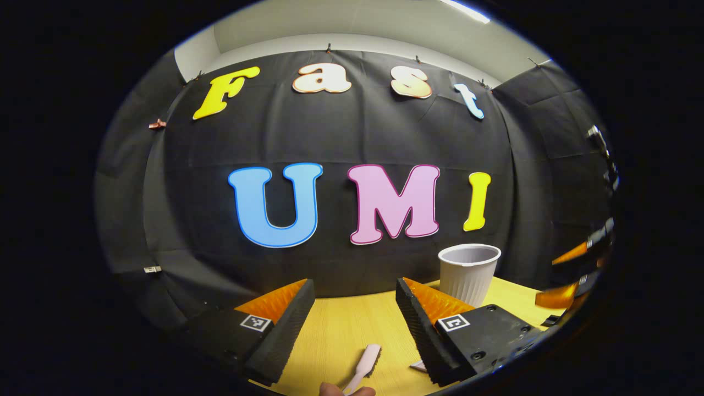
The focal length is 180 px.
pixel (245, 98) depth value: 53 cm.
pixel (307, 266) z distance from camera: 59 cm.
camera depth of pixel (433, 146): 64 cm.
